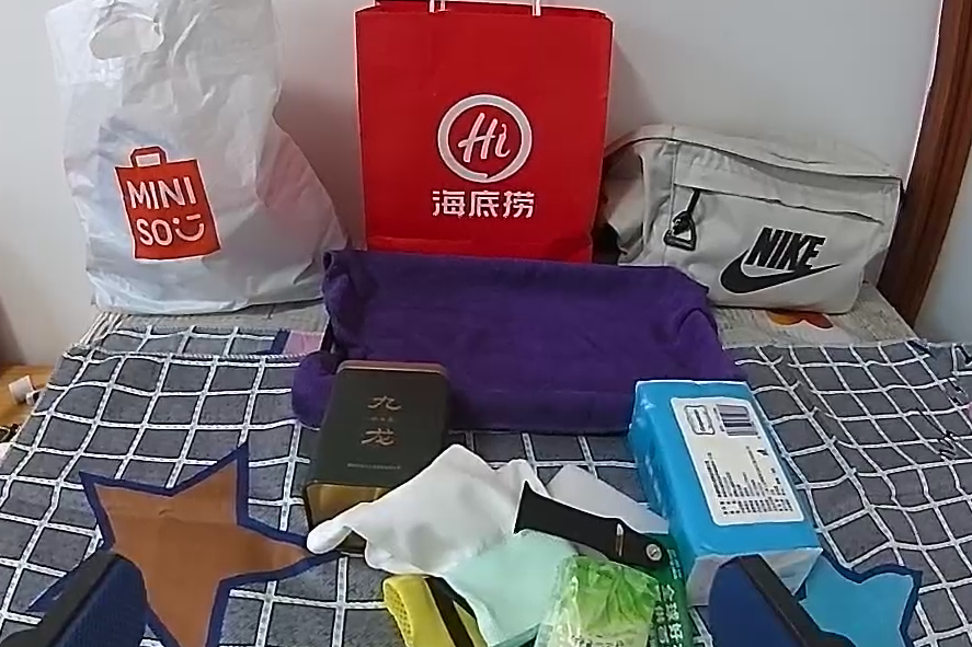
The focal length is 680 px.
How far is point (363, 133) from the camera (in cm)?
59.2
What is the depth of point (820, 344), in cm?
61.5
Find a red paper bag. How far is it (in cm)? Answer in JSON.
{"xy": [480, 103], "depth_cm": 56.8}
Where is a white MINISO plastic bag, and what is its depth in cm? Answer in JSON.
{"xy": [199, 207], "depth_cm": 53.0}
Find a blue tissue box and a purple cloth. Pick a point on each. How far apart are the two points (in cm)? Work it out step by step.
Blue tissue box: at (711, 469), depth ≈ 39.4 cm
Purple cloth: at (540, 345), depth ≈ 59.2 cm
Offset across the image ≈ 11.4 cm
Depth offset = 59.2 - 39.4 = 19.8 cm
Straight-line distance = sqrt(offset across the image^2 + depth offset^2) = sqrt(11.4^2 + 19.8^2) = 22.8 cm
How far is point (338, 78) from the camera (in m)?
0.663
